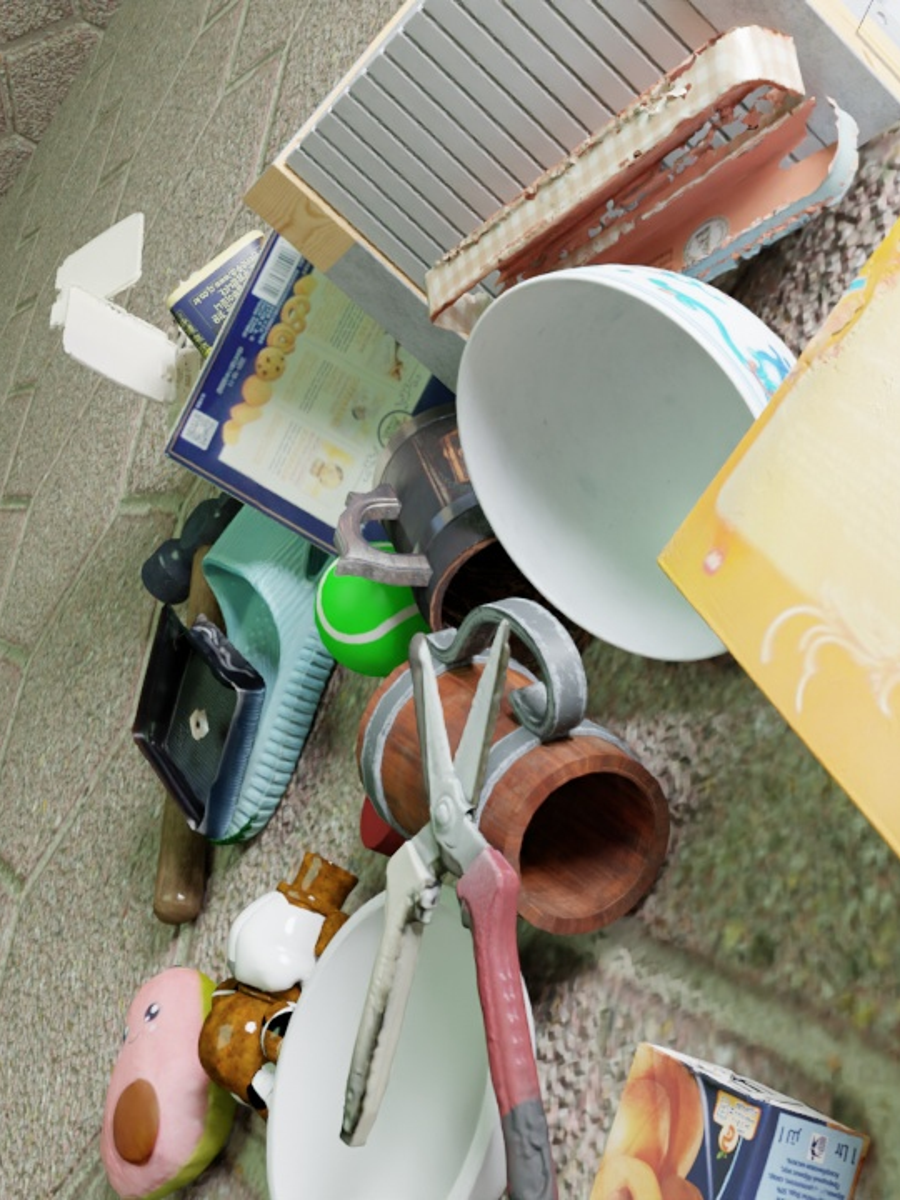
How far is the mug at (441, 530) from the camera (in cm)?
65.0
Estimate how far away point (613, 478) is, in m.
0.505
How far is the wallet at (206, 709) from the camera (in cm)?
82.4
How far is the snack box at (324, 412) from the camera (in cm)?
79.2
